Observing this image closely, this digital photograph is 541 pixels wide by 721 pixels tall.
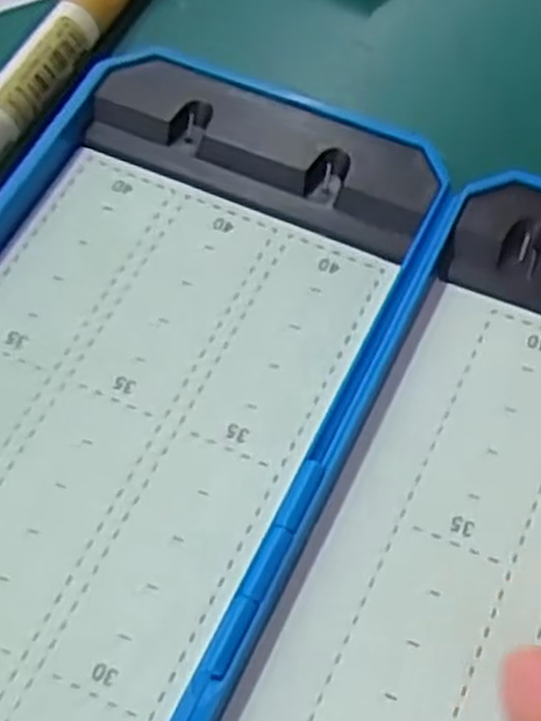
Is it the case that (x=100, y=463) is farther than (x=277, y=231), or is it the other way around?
(x=277, y=231)

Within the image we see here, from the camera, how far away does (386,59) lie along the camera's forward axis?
0.833 feet

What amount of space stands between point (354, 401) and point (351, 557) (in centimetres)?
3.0

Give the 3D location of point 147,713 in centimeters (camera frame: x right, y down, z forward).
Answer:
(-2.1, 6.1, 14.8)

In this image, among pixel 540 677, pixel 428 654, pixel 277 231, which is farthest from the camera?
pixel 277 231

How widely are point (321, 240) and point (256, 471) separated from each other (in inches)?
2.18

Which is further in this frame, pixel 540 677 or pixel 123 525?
pixel 123 525

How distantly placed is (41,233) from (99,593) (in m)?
0.084

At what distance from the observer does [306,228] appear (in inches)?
7.71

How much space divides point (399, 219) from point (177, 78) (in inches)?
2.52

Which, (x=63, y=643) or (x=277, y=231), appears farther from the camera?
(x=277, y=231)

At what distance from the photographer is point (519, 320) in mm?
181

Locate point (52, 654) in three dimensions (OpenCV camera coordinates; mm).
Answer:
(-39, 52, 154)

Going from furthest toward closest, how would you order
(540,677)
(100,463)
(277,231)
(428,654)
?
1. (277,231)
2. (100,463)
3. (428,654)
4. (540,677)

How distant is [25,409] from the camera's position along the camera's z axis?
0.179 metres

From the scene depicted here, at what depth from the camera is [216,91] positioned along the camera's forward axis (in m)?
0.211

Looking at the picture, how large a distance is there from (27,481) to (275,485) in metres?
0.048

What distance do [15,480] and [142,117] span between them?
0.089m

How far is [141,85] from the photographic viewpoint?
212mm

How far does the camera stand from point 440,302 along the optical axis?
0.187m

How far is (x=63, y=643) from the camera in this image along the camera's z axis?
0.508 ft

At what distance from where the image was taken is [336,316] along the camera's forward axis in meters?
0.185

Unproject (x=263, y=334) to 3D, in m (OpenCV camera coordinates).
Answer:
(-0.001, -0.005, 0.184)
